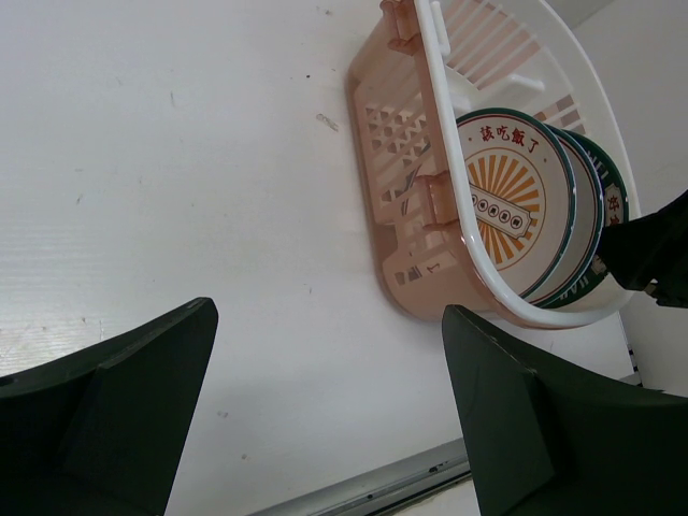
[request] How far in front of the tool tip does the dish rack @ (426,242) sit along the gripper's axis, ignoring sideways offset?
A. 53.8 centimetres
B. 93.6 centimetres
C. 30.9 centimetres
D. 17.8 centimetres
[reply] D. 17.8 centimetres
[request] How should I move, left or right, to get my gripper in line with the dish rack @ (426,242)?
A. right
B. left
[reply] A. right
